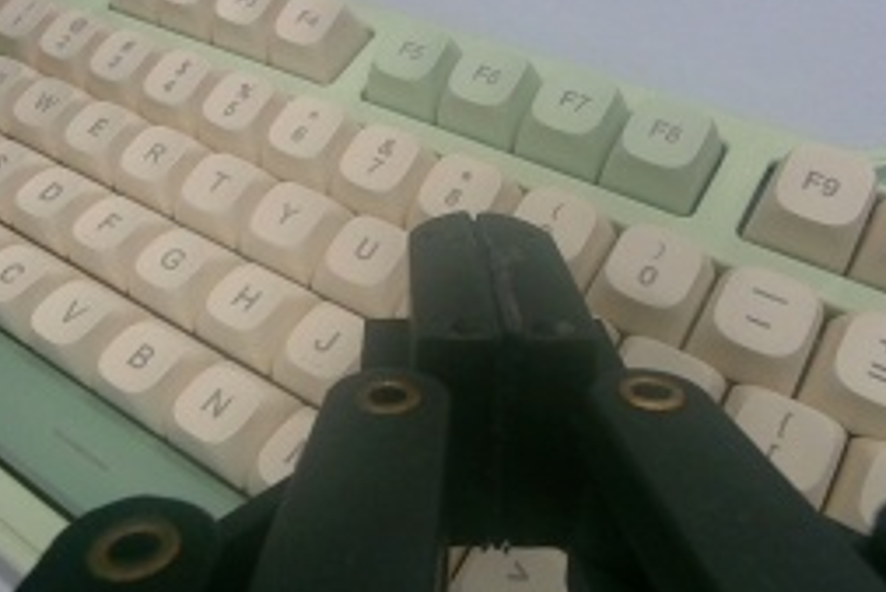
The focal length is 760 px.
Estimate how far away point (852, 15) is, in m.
0.21
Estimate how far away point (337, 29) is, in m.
0.17
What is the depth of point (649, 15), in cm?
22.0
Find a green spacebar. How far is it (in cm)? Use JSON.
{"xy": [57, 432], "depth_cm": 12.9}
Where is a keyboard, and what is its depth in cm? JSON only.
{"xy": [61, 257], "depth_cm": 16.0}
